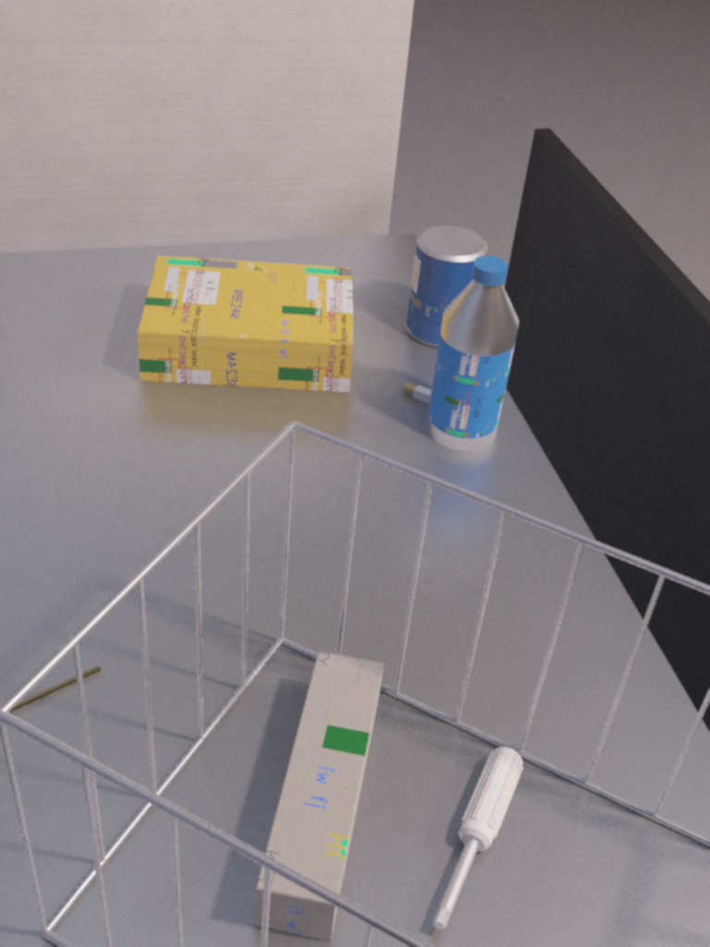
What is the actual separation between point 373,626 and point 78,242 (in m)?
0.79

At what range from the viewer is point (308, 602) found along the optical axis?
865 millimetres

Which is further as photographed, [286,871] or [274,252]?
[274,252]

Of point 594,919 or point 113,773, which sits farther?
point 594,919

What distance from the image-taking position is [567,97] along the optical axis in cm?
347.7

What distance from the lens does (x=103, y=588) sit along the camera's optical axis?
0.86m

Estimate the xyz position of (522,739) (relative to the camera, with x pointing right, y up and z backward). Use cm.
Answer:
(11.7, -18.5, -75.5)

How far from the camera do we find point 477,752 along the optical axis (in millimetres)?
767

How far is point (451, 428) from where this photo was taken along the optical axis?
40.07 inches

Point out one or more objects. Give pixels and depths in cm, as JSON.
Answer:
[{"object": "plug", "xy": [418, 392], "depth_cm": 108.3}, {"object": "bottle", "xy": [473, 361], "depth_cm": 96.6}]

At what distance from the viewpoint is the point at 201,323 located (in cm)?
105.8

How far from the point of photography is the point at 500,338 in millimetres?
954

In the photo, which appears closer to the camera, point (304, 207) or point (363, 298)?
point (363, 298)

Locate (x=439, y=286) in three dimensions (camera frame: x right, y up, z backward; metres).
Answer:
(0.087, 0.193, -1.115)

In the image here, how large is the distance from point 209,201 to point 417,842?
3.123 feet

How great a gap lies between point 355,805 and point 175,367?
0.53m

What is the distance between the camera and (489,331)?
94.9 centimetres

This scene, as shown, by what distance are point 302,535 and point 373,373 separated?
0.26m
